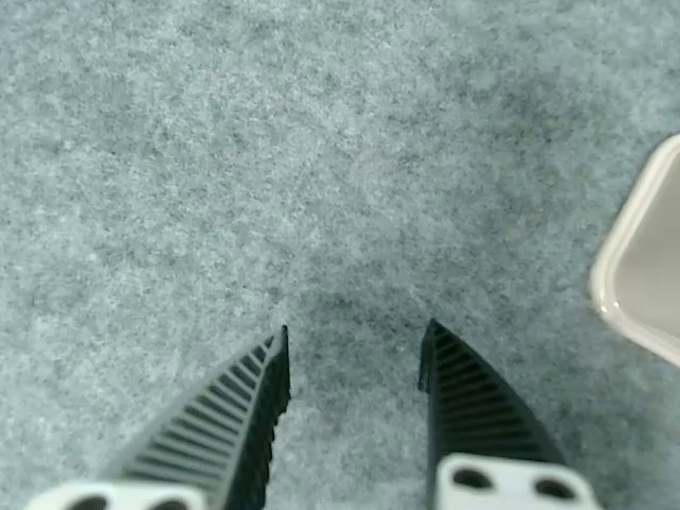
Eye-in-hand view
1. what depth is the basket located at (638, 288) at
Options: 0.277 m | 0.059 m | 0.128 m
0.128 m
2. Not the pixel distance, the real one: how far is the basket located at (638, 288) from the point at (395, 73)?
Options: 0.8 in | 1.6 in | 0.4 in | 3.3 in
3.3 in
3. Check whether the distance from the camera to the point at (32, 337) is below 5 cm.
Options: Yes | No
No
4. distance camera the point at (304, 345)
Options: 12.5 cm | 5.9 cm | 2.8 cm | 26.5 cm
12.5 cm
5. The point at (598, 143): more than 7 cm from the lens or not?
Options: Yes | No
Yes
